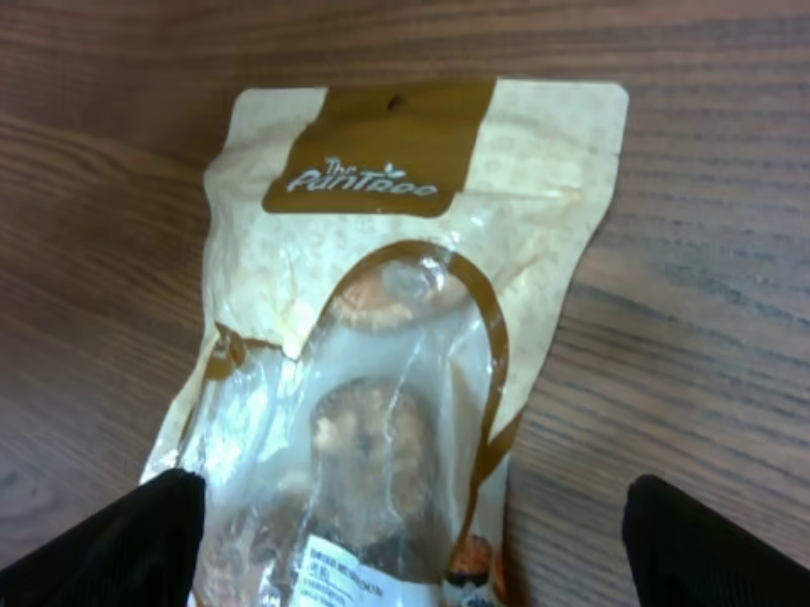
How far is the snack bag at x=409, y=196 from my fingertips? 4.2 in
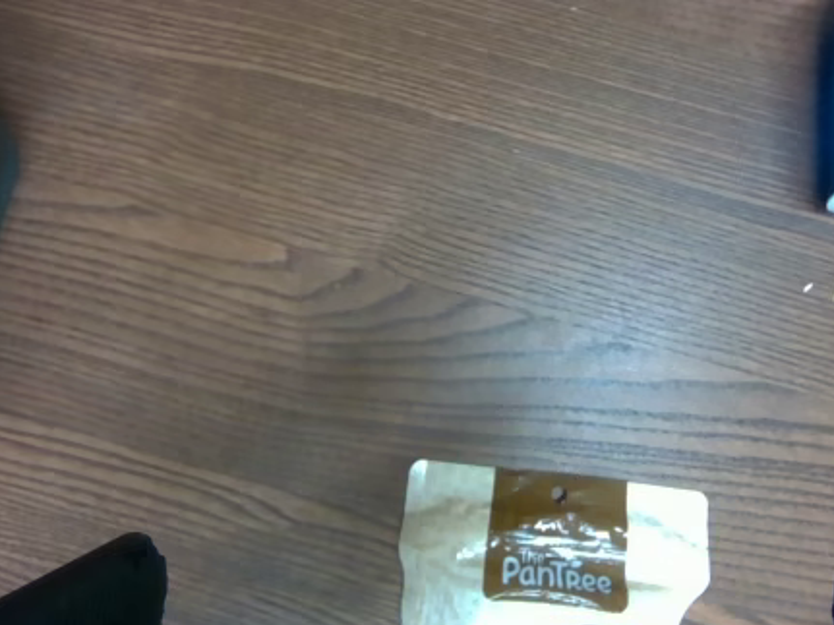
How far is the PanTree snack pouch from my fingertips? 9.0 in
